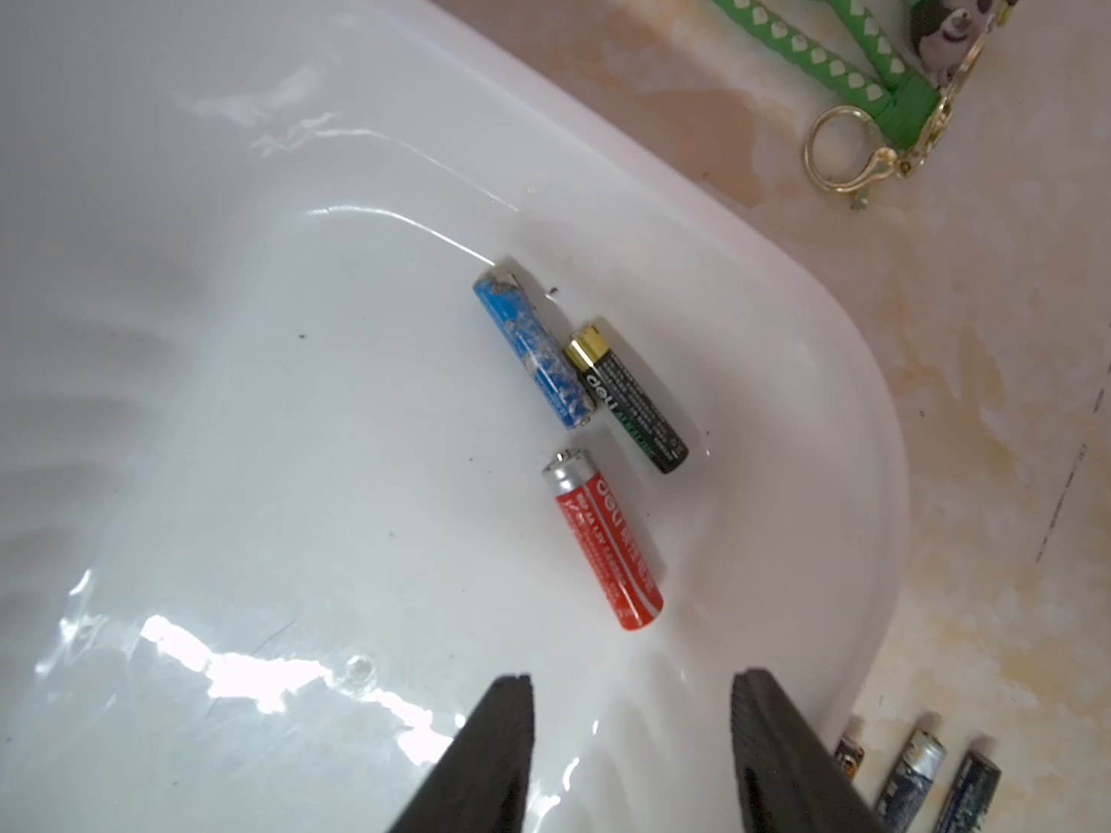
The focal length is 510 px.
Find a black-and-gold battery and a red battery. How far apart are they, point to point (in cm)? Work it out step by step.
Black-and-gold battery: pixel (609, 379), depth ≈ 13.3 cm
Red battery: pixel (584, 493), depth ≈ 13.2 cm
Difference in the image plane ≈ 2.8 cm
Depth difference = 13.3 - 13.2 = 0.1 cm
Total distance = sqrt(difference in the image plane^2 + depth difference^2) = sqrt(2.8^2 + 0.1^2) = 2.8 cm
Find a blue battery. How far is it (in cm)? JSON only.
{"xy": [503, 297], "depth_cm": 12.6}
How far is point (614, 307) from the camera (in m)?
0.14
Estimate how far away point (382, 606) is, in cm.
13.5
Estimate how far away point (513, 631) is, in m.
0.14
